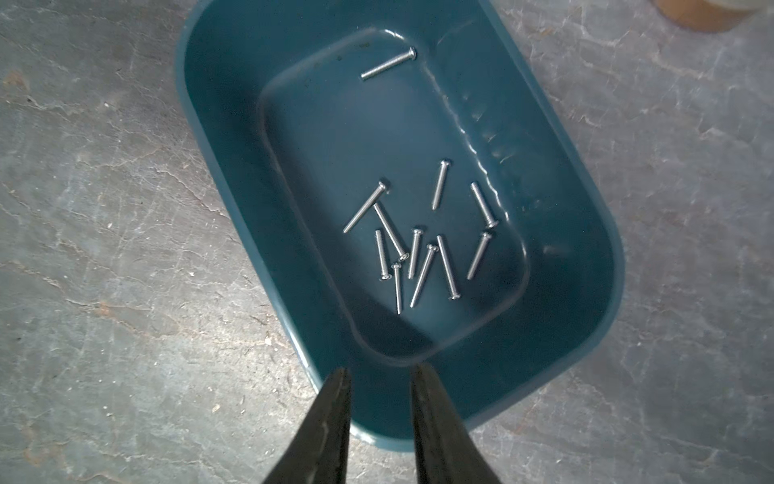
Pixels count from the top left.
Horizontally, the glossy storage box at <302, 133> is offset from the gripper to the left.
The lateral offset of the screw at <409, 54> from the gripper fingertips is 0.019 m right.
Depth-wise, along the approach, the glossy storage box lies in front of the fingers by 0.151 m.
